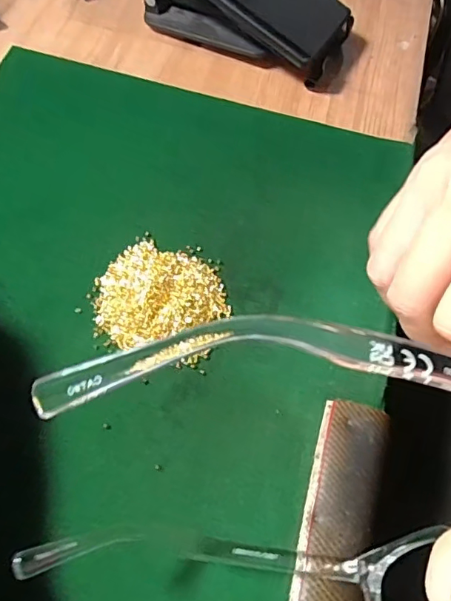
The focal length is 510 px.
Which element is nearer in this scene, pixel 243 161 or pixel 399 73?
pixel 243 161

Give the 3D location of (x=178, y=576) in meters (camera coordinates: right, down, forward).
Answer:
(-0.022, 0.130, 0.248)

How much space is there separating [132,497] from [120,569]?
32 millimetres

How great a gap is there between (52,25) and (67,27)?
0.012 metres

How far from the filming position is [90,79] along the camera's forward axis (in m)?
0.384

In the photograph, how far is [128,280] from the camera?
0.999ft

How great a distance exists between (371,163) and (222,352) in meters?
0.172

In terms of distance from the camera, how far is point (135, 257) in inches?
12.35

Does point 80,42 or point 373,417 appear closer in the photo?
point 373,417

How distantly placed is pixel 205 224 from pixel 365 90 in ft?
0.565

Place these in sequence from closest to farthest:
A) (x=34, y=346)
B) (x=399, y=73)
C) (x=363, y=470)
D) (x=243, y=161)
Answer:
1. (x=363, y=470)
2. (x=34, y=346)
3. (x=243, y=161)
4. (x=399, y=73)

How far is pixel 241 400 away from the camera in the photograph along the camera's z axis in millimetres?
282

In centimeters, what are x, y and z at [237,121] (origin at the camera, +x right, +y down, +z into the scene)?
(0.9, -12.9, 36.8)

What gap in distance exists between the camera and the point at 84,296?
308 millimetres

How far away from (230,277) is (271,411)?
85mm

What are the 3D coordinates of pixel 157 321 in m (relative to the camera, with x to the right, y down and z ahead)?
(-0.038, 0.012, 0.292)

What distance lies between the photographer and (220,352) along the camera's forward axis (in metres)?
0.292

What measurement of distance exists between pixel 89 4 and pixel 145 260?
0.253 m

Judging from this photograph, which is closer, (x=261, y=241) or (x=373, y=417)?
(x=373, y=417)

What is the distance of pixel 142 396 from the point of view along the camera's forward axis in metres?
0.283

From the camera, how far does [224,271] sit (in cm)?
31.6

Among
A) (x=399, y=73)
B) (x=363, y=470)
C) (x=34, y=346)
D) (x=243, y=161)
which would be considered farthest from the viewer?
(x=399, y=73)

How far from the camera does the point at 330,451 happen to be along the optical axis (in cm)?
26.8
